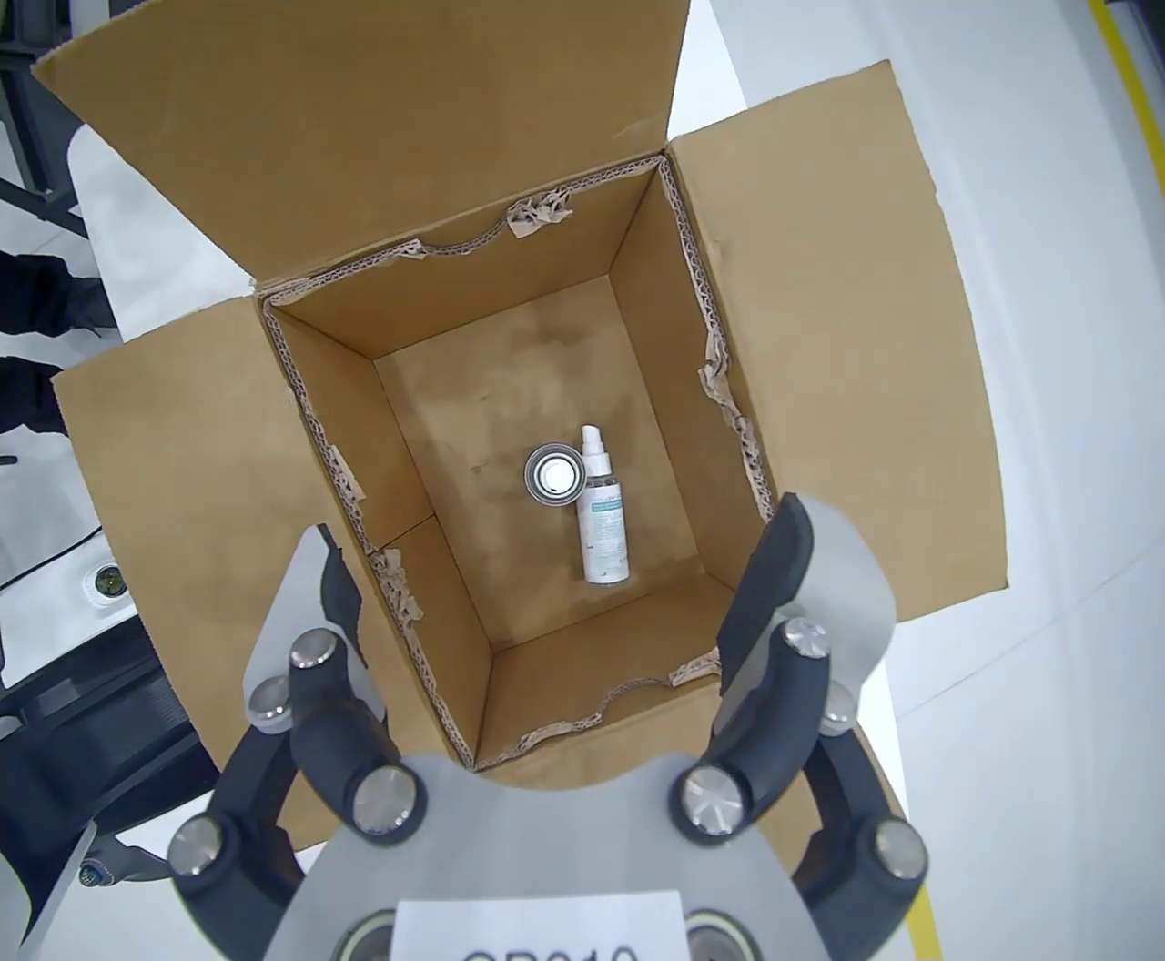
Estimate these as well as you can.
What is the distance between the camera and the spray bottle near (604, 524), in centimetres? Approximately 36.3 centimetres
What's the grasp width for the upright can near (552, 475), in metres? Approximately 0.049 metres
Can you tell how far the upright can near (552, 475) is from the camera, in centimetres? Approximately 36.0 centimetres
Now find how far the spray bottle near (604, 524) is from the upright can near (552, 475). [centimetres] Approximately 5.8 centimetres
